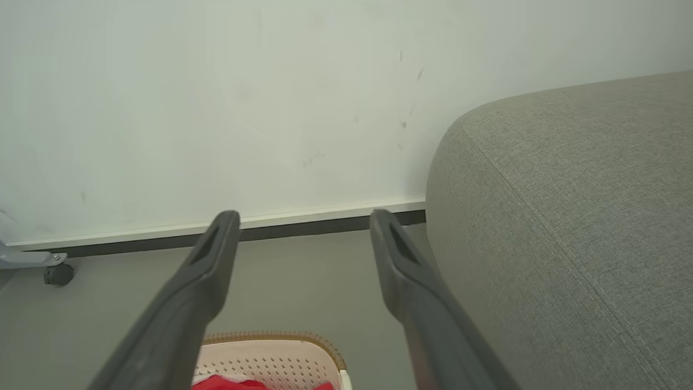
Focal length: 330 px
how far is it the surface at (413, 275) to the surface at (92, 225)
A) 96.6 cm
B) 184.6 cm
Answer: A
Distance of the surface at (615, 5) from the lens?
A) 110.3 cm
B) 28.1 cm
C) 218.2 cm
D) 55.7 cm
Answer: D
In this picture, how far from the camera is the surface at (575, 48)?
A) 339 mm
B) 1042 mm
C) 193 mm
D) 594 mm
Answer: D
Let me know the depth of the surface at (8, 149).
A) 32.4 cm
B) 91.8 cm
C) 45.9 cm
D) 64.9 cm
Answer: D
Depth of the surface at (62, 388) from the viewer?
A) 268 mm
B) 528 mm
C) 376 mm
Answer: B
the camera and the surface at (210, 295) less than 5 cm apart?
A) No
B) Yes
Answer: A
